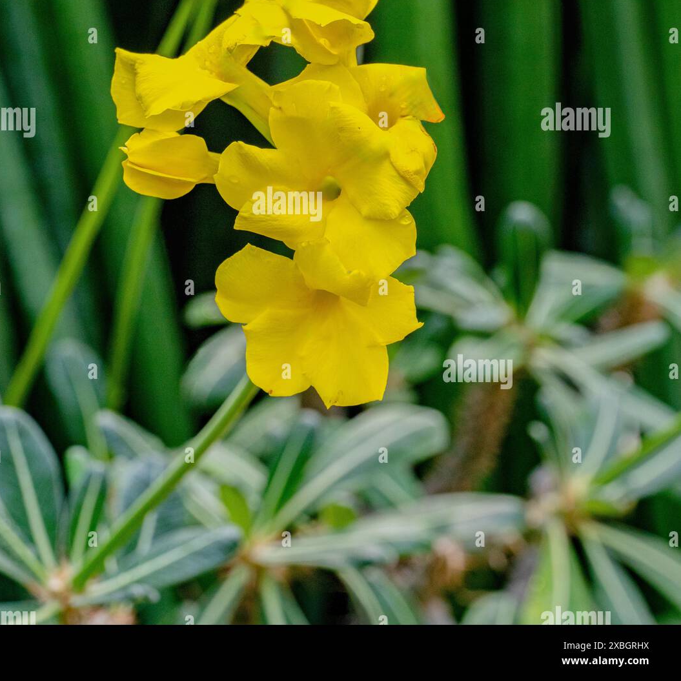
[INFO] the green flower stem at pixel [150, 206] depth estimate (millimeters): 276
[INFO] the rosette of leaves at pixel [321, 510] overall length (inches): 3.5
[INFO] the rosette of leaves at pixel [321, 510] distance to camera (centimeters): 27.0
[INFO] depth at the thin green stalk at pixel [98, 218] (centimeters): 27.7
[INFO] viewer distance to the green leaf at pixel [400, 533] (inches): 9.8
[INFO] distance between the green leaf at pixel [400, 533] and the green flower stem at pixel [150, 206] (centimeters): 9.1
